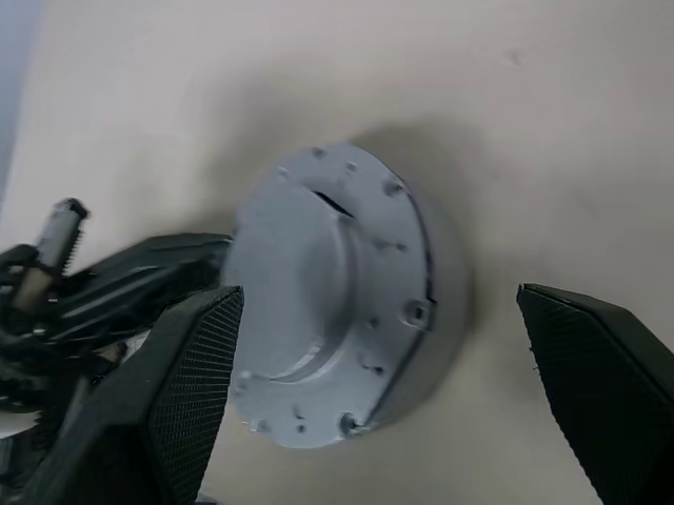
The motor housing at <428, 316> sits 0.10 meters from the camera.
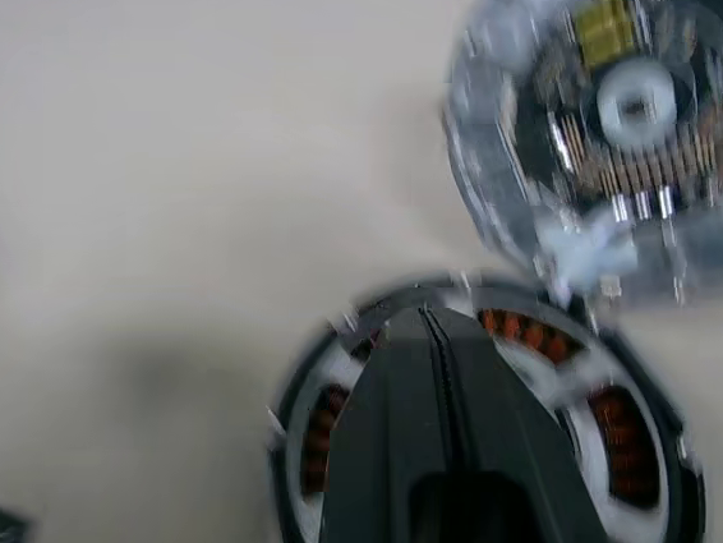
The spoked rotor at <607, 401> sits 0.12 meters from the camera.
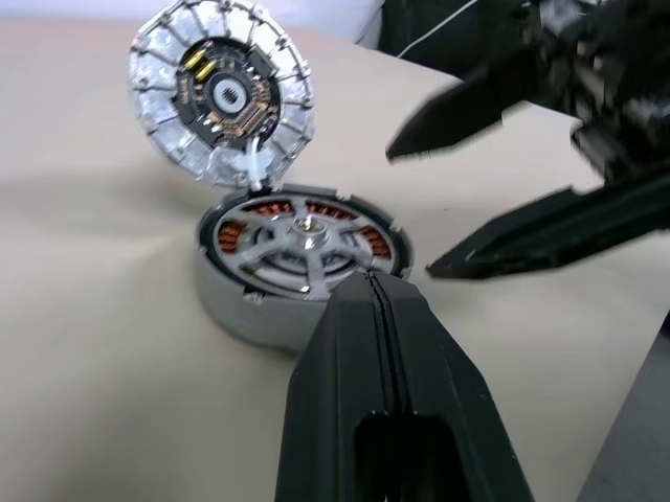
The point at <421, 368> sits 0.06 meters from the camera.
